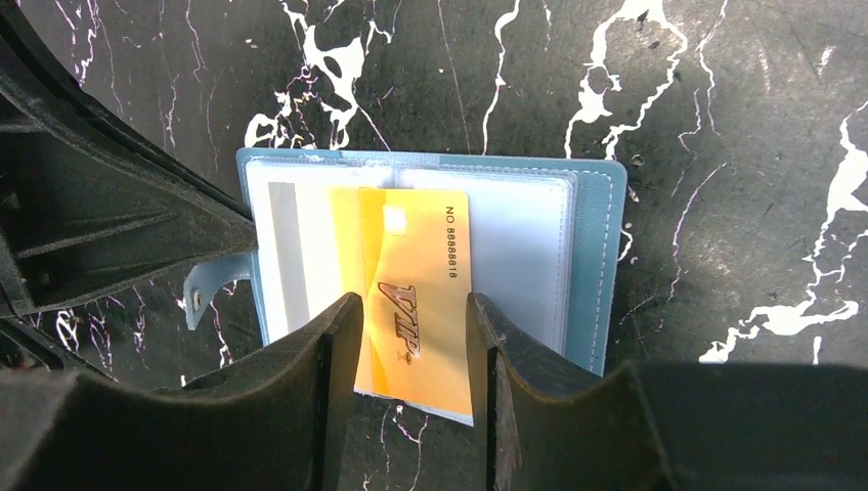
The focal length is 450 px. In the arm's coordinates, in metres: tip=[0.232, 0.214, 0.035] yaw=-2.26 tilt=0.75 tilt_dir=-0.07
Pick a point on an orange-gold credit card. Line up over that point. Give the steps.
Orange-gold credit card: pixel (402, 227)
Going straight down, the gripper lands at: (429, 289)
Gap right in the picture ~ -0.010 m
Gap up in the picture ~ 0.022 m
Picture right, in the arm's axes = (cos(yaw), sin(yaw)) = (cos(-2.26), sin(-2.26)) = (-0.636, -0.772)
Picture up, in the arm's axes = (-sin(yaw), cos(yaw)) = (0.772, -0.636)
Move = gap right * picture right + gap up * picture up = -0.010 * (-0.636, -0.772) + 0.022 * (0.772, -0.636) = (0.023, -0.006) m
New position = tip + move = (0.232, 0.214) + (0.023, -0.006) = (0.255, 0.208) m
Length of the move = sqrt(0.023**2 + (-0.006)**2) = 0.024 m
Lined up before the move (within 0.02 m)? 0.024 >= 0.02, so no
